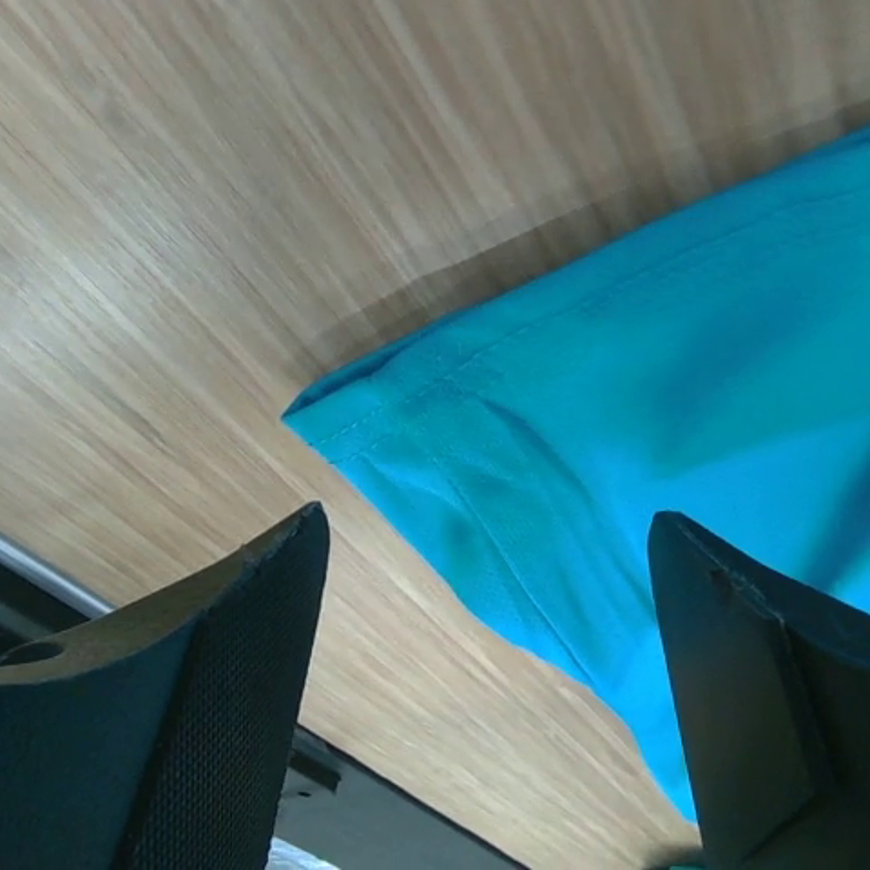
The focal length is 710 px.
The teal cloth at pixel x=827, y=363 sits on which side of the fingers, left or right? Right
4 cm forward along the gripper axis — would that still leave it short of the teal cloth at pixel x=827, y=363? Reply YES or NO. NO
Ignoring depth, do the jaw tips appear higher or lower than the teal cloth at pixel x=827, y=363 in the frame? Lower
